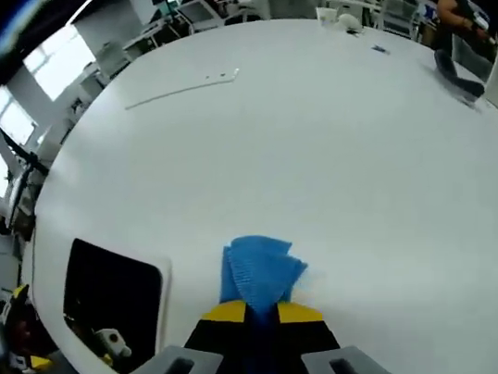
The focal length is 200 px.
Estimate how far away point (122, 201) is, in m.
0.234
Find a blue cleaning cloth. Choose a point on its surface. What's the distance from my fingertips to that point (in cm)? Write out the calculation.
Where the fingertips would meet: at (268, 293), depth: about 12.8 cm
Blue cleaning cloth: at (260, 273), depth: about 10.3 cm
Forward = object depth - fingertip depth = 10.3 - 12.8 = -2.5 cm
Right of the fingertips: about -0.7 cm
Down from the fingertips: about -2.3 cm
Straight-line distance = sqrt(forward^2 + right^2 + down^2) = sqrt((-2.5)^2 + (-0.7)^2 + (-2.3)^2) = 3.5 cm
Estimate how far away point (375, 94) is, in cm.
22.5
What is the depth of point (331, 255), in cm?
15.8
